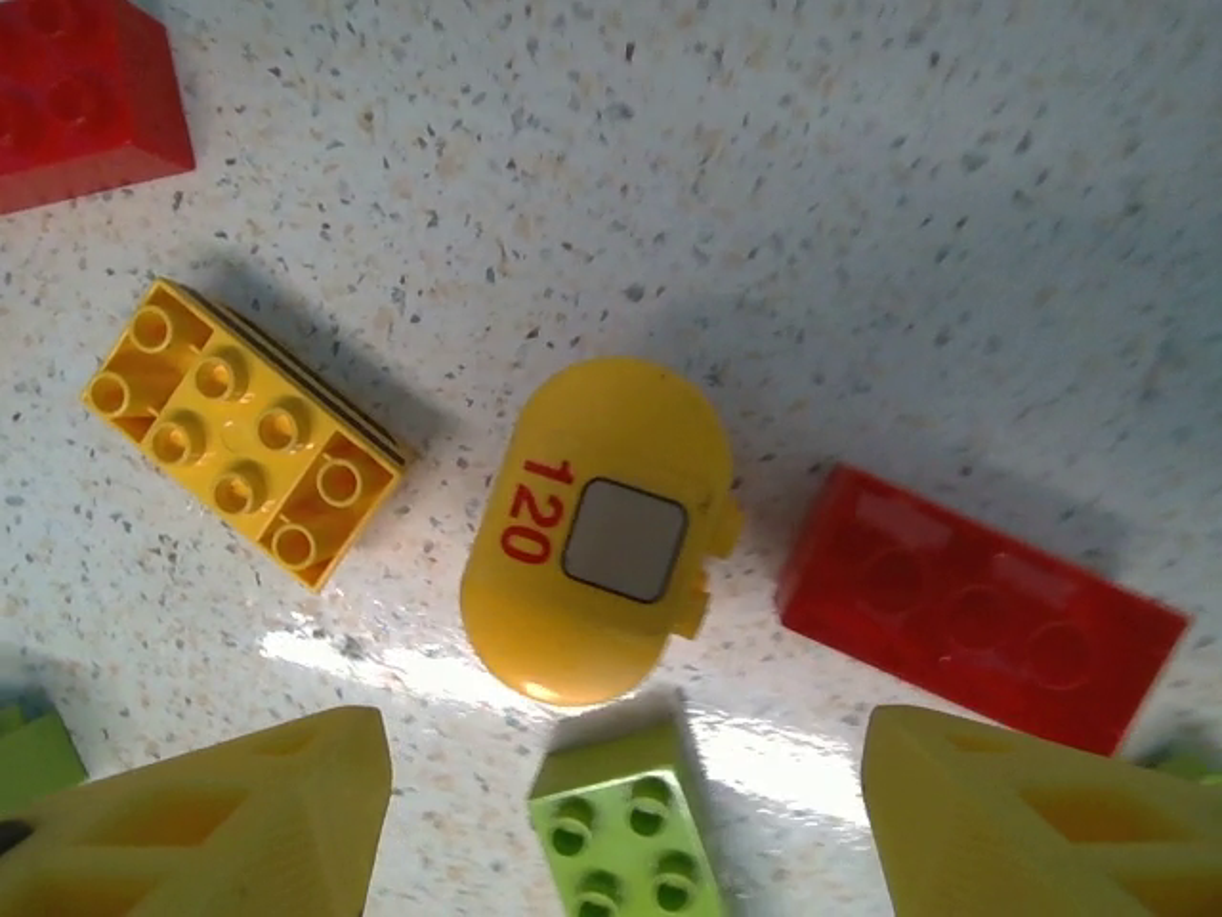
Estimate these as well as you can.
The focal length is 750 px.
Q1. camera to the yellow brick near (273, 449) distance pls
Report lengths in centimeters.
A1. 14.3 cm

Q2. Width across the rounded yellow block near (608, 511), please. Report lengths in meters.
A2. 0.039 m

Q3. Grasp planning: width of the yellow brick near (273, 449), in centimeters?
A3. 3.4 cm

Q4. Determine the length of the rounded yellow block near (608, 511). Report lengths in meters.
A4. 0.063 m

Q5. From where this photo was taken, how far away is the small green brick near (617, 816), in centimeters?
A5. 14.7 cm

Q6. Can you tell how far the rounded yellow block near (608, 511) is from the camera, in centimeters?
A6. 12.8 cm

